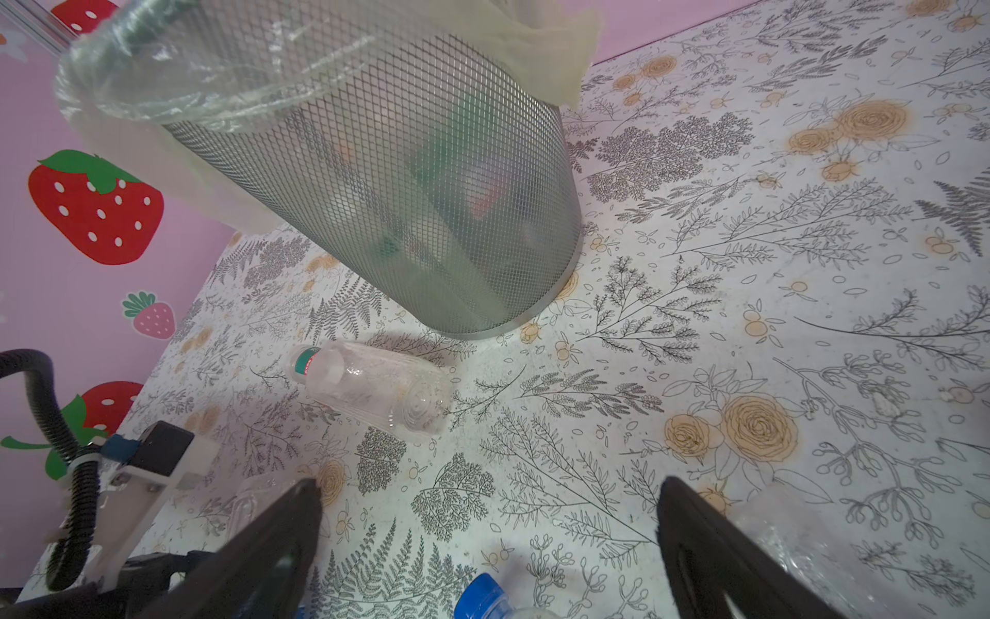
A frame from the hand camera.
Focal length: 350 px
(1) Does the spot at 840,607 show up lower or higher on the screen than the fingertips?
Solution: lower
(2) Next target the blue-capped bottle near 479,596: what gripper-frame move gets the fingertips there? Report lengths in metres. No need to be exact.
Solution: 0.01m to the left, 0.15m down, 0.05m forward
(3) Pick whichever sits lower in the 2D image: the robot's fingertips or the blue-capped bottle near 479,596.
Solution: the blue-capped bottle near 479,596
